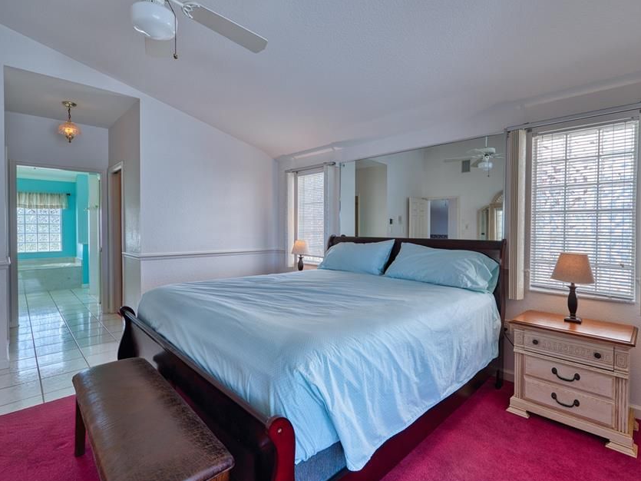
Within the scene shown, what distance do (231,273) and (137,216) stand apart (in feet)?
4.51

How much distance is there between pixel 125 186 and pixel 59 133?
3.71 feet

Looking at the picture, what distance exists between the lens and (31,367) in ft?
10.5

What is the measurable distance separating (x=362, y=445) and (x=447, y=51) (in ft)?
7.86

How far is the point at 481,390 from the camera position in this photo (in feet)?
8.55

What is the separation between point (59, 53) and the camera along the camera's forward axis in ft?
11.2

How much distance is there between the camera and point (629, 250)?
2.12 m

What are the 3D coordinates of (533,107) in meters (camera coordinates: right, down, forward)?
(1.67, -1.03, 2.52)

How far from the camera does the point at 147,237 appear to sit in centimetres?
405

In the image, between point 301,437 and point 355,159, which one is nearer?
point 301,437

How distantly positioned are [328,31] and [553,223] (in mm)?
2183

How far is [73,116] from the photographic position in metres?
4.52

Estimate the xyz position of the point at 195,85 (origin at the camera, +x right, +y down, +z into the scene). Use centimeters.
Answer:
(-128, -160, 355)

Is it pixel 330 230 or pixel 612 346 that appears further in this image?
pixel 330 230

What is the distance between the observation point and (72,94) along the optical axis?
12.4ft

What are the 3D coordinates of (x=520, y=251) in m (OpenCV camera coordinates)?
(1.58, 0.09, 2.55)

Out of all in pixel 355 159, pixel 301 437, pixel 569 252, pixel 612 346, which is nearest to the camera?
pixel 301 437

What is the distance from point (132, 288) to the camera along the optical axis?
4299 millimetres

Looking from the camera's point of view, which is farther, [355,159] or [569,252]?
[355,159]

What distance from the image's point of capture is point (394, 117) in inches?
130

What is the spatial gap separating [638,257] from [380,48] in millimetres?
2238

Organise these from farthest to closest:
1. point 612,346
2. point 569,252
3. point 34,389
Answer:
point 34,389, point 569,252, point 612,346

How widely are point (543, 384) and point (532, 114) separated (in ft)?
6.48
